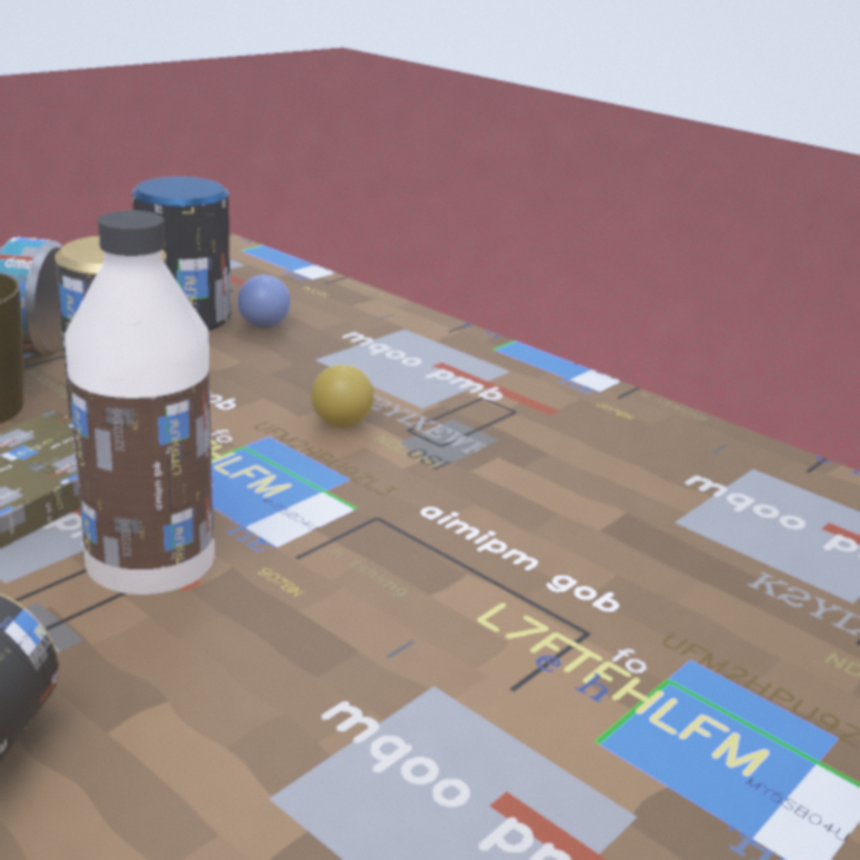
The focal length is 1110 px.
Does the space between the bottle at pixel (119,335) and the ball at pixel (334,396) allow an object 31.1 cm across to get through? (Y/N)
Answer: N
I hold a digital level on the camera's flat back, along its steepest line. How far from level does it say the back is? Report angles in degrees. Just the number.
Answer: 63
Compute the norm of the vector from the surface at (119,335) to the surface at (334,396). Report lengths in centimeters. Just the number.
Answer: 23.3
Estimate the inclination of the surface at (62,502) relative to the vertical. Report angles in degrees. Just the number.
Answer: 0
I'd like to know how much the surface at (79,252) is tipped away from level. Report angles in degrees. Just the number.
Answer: 1
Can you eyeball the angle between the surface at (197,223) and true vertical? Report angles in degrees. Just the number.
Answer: 0
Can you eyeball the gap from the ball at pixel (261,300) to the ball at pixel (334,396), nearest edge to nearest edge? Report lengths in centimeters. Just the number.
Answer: 14.5
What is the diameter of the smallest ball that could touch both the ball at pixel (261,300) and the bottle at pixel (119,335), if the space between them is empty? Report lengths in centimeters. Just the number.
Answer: 29.2
